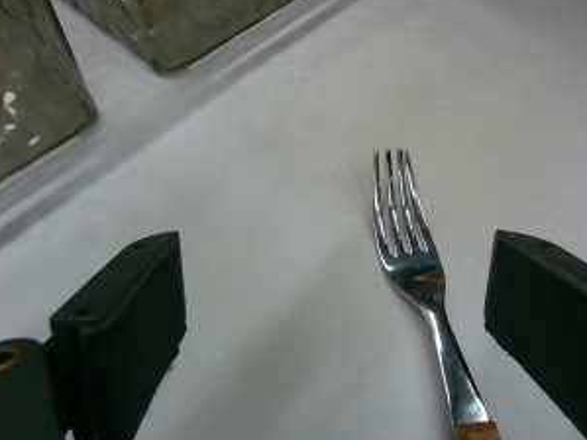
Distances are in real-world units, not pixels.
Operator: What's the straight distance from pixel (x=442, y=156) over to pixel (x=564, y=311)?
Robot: They're about 135 millimetres apart.
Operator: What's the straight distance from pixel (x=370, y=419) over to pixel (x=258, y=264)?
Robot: They're about 68 millimetres apart.
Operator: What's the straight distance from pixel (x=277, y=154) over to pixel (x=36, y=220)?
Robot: They're about 101 millimetres apart.
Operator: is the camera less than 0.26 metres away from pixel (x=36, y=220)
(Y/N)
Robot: Y
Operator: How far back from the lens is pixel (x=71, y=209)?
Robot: Estimated at 171 millimetres.
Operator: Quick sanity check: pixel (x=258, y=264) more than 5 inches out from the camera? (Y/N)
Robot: Y
